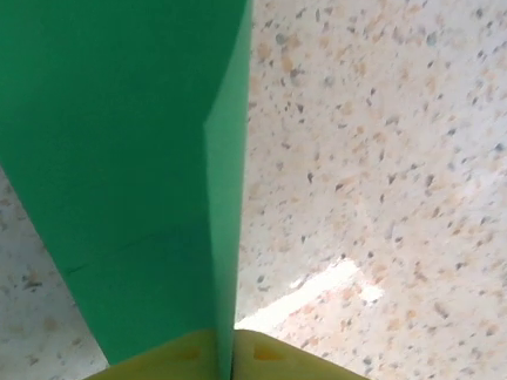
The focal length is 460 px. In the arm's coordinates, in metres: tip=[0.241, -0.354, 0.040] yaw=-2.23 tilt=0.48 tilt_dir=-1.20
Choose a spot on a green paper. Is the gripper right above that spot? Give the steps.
Green paper: at (88, 27)
Going straight down, the gripper lands at: (199, 309)
Gap right in the picture ~ -0.028 m
Gap up in the picture ~ 0.071 m
Picture right, in the arm's axes = (cos(yaw), sin(yaw)) = (cos(-2.23), sin(-2.23)) = (-0.612, -0.790)
Picture up, in the arm's axes = (-sin(yaw), cos(yaw)) = (0.790, -0.612)
Move = gap right * picture right + gap up * picture up = -0.028 * (-0.612, -0.790) + 0.071 * (0.790, -0.612) = (0.073, -0.021) m
New position = tip + move = (0.241, -0.354) + (0.073, -0.021) = (0.314, -0.375) m
Distance to move = sqrt(0.073**2 + (-0.021)**2) = 0.076 m
Lined up (within 0.02 m)? 0.076 >= 0.02, so no
